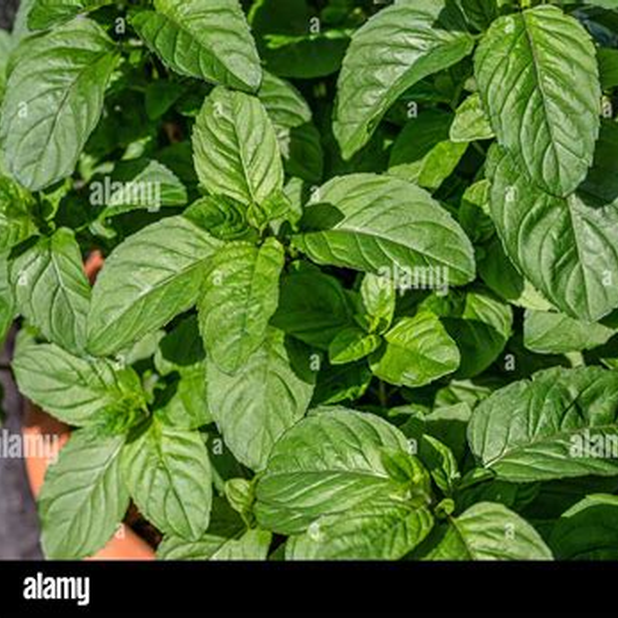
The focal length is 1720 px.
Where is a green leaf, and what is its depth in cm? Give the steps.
Location: (576, 228)
Edges: (583, 319), (604, 125)
Size in pixels = √((604 - 583)² + (319 - 125)²) = 195 px
Physical size ≈ 5.5 cm
Depth = focal length × physical size / size in pixels = 1720 × 5.5 / 195 = 48.5 cm
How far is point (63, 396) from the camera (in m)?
0.535
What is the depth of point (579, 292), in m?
0.484
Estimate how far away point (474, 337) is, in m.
0.521
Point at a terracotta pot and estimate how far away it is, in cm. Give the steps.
Location: (38, 467)
Edges: (91, 253), (98, 556)
Size in pixels = √((98 - 91)² + (556 - 253)²) = 303 px
Physical size ≈ 10.3 cm
Depth = focal length × physical size / size in pixels = 1720 × 10.3 / 303 = 58.5 cm
